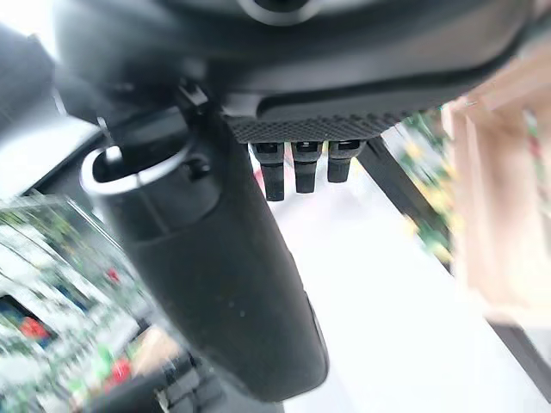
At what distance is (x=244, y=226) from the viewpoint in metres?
0.071

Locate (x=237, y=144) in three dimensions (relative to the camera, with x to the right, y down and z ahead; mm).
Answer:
(-9, -18, 65)

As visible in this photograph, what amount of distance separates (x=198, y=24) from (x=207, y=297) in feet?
0.203

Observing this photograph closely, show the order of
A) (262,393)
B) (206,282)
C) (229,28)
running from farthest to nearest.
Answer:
(262,393) > (206,282) > (229,28)

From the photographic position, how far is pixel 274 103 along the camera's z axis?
6.0 centimetres

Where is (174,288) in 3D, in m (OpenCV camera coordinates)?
(-0.026, 0.020, 0.068)

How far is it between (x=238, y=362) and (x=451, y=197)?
1.455 feet

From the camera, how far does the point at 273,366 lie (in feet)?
0.318

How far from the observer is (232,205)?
67 millimetres

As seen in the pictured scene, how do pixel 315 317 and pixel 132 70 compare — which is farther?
pixel 315 317

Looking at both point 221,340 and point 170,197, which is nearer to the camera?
point 170,197

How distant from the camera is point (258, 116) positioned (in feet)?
0.212

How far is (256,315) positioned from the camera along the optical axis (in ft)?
0.267

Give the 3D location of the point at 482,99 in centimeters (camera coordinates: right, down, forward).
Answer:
(32.0, -17.6, 39.5)

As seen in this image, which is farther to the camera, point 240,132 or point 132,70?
point 240,132

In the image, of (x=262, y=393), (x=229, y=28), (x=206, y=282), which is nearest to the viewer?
(x=229, y=28)

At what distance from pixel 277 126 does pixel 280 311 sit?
0.061 metres

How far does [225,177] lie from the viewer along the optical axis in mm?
64

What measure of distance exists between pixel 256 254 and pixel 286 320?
3.2 centimetres

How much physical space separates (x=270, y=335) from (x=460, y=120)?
480 millimetres

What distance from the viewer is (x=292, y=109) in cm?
6.2

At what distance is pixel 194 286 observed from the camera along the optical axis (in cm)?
6.9
